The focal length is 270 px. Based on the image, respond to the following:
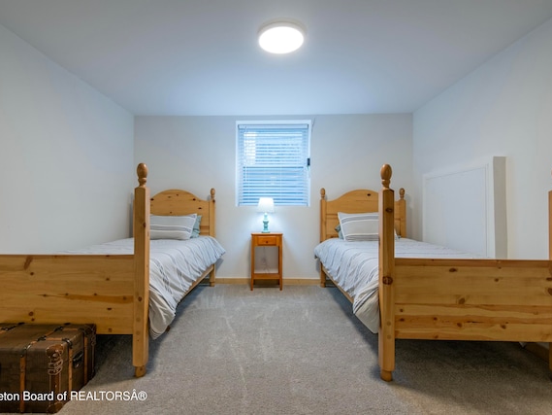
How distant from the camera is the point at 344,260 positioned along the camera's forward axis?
7.33 ft

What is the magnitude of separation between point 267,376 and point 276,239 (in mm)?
1762

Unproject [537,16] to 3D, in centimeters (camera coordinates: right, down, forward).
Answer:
(158, -116, 173)

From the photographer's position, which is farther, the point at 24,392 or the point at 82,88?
the point at 82,88

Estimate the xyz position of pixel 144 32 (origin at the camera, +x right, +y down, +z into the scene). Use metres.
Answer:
(-0.87, -1.15, 1.74)

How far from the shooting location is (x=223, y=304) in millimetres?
2606

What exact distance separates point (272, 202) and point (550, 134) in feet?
7.68

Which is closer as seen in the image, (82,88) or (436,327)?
(436,327)

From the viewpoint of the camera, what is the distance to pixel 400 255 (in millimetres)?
2114

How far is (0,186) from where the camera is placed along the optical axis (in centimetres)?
166

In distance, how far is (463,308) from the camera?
1.46 meters

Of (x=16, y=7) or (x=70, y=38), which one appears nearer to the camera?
(x=16, y=7)

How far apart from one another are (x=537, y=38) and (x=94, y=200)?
3723 millimetres

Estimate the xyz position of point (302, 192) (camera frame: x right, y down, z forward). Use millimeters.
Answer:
(331, -187, 3529)

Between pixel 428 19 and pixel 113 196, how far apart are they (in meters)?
3.17

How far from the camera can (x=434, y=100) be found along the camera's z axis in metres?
3.00

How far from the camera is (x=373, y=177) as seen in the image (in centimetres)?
343

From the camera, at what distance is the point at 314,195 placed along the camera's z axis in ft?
11.2

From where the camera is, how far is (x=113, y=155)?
9.67ft

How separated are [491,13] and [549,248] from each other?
54.6 inches

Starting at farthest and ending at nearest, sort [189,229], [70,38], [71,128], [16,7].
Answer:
[189,229], [71,128], [70,38], [16,7]

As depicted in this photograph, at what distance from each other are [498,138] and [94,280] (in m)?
2.96

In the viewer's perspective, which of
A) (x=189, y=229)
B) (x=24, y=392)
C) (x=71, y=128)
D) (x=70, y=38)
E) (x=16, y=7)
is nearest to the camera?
(x=24, y=392)
